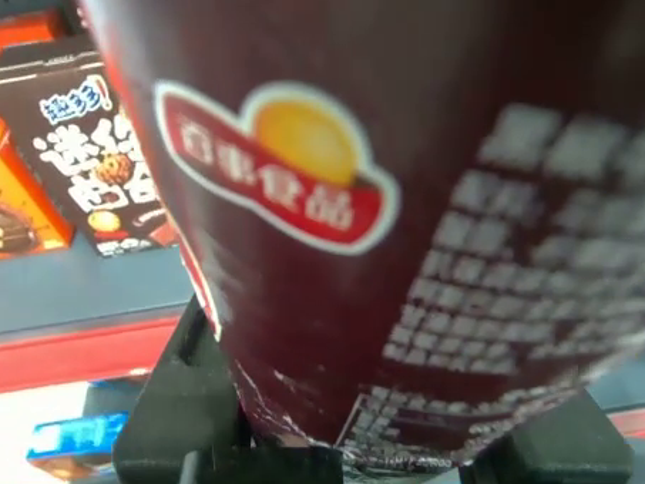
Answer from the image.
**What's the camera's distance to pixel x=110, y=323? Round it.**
32 cm

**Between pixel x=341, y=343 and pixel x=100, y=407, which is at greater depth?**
pixel x=100, y=407

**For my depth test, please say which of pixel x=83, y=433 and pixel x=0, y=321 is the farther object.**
pixel x=83, y=433

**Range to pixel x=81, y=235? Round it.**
36 cm

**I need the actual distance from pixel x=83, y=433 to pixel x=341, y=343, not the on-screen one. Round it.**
64 cm

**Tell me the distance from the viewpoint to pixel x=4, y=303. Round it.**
33 cm

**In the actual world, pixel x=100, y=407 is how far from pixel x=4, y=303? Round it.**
39 cm

